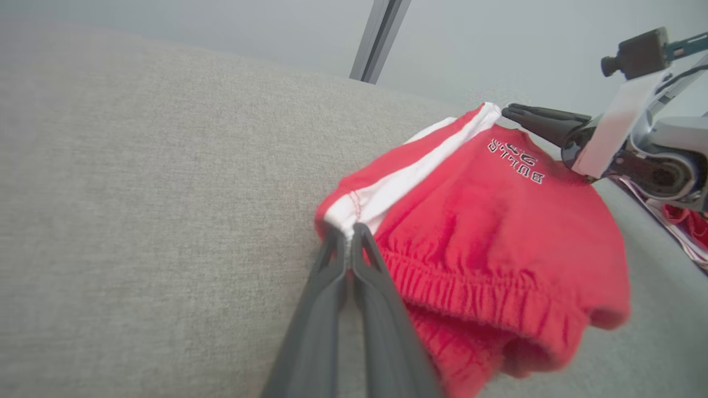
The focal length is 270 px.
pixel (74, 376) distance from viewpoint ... 0.07 m
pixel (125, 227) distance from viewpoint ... 0.11 m
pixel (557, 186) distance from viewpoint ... 0.22 m
